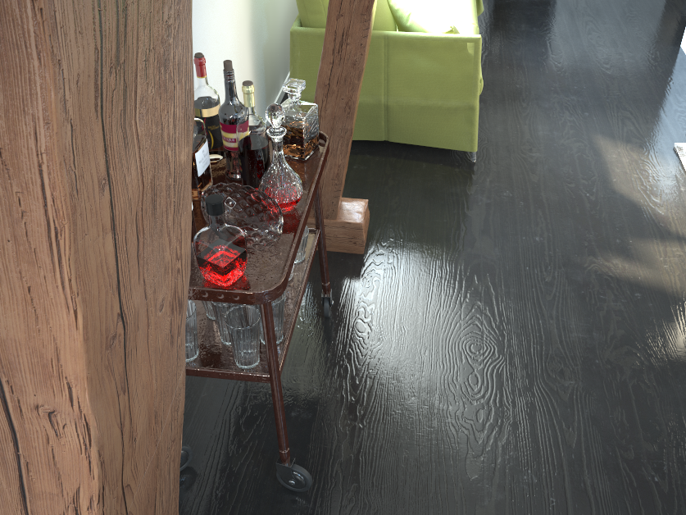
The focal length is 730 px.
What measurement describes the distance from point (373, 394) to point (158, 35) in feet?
6.78

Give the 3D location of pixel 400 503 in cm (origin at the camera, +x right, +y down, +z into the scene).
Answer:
(16, 67, 200)

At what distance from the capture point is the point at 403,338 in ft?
8.25

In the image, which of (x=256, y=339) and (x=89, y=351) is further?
(x=256, y=339)

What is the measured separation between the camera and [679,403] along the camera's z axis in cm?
227

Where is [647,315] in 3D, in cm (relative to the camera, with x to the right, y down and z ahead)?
(110, 21, 259)

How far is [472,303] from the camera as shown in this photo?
2656 millimetres

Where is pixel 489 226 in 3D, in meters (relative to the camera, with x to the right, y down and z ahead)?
(0.62, -0.13, 3.04)

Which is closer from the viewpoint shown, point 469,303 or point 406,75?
point 469,303

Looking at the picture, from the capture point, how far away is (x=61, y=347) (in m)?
0.30

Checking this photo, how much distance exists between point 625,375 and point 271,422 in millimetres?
1156

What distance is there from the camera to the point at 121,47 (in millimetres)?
279

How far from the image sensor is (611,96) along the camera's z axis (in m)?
4.03

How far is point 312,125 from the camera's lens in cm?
206

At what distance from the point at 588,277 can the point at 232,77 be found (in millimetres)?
1623

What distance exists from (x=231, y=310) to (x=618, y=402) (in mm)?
1277

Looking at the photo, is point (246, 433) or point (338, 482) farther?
point (246, 433)

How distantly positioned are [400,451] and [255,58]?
2.05 m

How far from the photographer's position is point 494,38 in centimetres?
473

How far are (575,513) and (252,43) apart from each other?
94.9 inches

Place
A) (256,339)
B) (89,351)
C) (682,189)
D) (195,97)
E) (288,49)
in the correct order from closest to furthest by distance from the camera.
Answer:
(89,351) < (256,339) < (195,97) < (682,189) < (288,49)

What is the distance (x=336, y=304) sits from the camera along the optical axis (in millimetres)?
2656

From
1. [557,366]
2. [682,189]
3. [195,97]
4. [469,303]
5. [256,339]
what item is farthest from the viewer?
[682,189]
